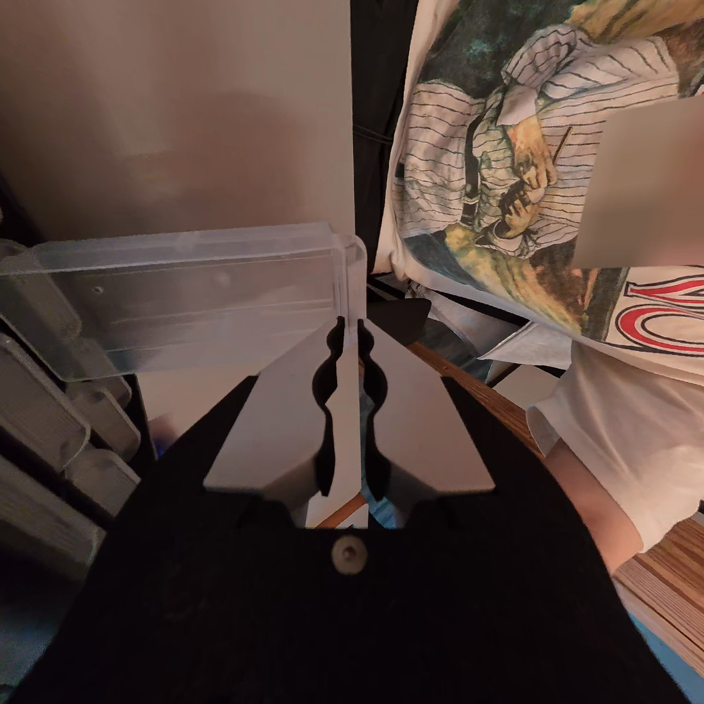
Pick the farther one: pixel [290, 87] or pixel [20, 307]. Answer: Pixel [290, 87].
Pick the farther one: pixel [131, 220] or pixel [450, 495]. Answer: Pixel [131, 220].
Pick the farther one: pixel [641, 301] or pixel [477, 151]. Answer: Pixel [477, 151].
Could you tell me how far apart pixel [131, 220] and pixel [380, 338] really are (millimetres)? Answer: 198 millimeters.
